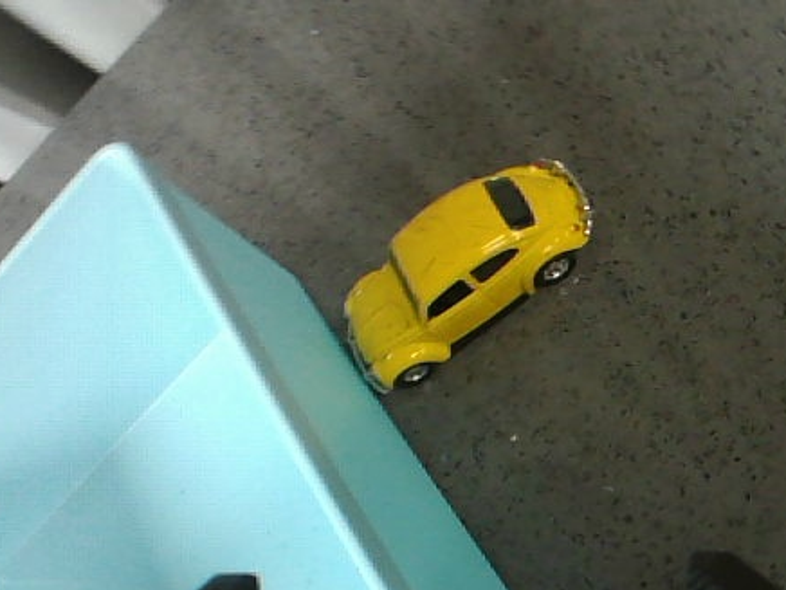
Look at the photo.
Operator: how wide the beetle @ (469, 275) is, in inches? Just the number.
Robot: 2
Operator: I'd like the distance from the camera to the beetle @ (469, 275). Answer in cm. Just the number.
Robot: 33
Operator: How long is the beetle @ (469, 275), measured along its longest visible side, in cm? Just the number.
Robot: 11
